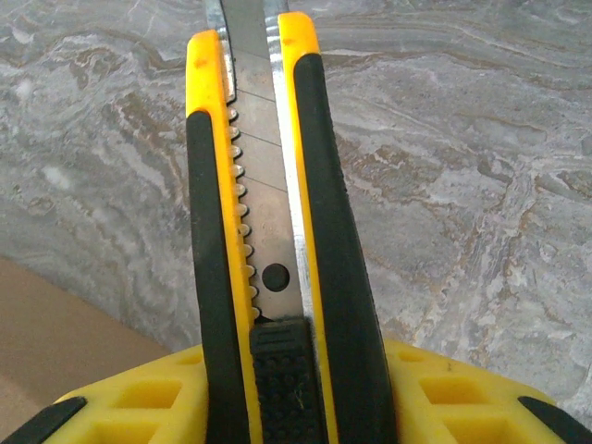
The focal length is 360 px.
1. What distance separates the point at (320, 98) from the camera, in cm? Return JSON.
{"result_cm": 7.1}
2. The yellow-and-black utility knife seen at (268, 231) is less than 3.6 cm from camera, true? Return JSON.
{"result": false}
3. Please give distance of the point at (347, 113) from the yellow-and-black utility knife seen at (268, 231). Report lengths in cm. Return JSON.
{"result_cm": 24.0}
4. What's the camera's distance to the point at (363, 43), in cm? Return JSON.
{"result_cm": 31.8}
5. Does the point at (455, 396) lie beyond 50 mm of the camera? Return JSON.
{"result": true}
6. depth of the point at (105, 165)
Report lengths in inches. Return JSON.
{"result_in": 11.6}
